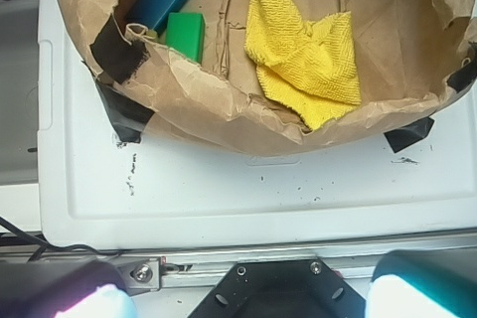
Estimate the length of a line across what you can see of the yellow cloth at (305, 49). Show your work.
Actual size ≈ 8.3 cm
Opposite edges: (248, 57), (353, 44)
Apparent size = √((353 - 248)² + (57 - 44)²) = 106 px
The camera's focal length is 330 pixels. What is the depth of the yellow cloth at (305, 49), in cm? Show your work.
Depth = focal length · actual size / apparent size = 330 · 8.3 / 106 = 25.8 cm
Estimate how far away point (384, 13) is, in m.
0.285
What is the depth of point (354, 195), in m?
0.274
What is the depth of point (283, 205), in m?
0.276
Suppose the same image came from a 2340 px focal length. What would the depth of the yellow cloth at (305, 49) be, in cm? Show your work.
Depth = focal length · actual size / apparent size = 2340 · 8.3 / 106 = 183.2 cm
